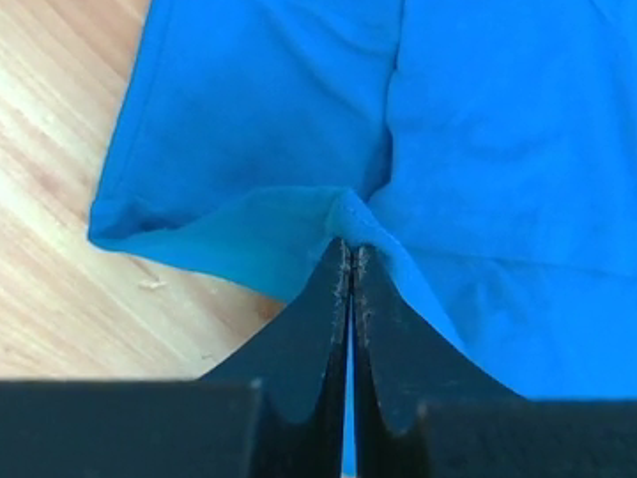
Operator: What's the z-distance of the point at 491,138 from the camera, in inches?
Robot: 12.6 in
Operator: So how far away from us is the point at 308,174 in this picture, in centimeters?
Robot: 29.2 cm
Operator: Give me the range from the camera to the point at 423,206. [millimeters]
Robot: 312 mm
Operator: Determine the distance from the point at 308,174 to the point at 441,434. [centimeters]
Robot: 26.1 cm
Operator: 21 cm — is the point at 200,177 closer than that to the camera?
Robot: no
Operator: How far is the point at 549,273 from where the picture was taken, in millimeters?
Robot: 339 mm
